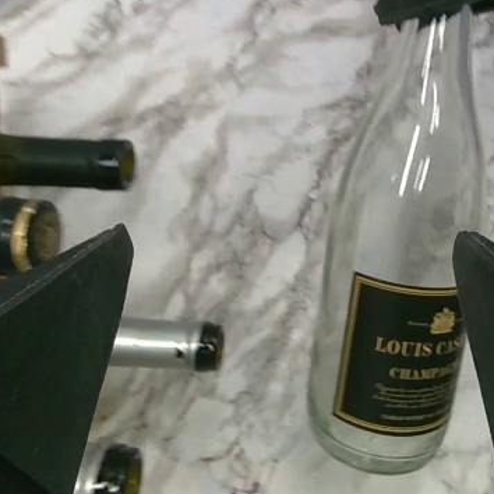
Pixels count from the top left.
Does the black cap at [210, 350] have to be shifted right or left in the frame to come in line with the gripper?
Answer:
right
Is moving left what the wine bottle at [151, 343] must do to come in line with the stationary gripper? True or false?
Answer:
false
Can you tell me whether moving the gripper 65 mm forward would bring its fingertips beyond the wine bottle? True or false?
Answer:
true
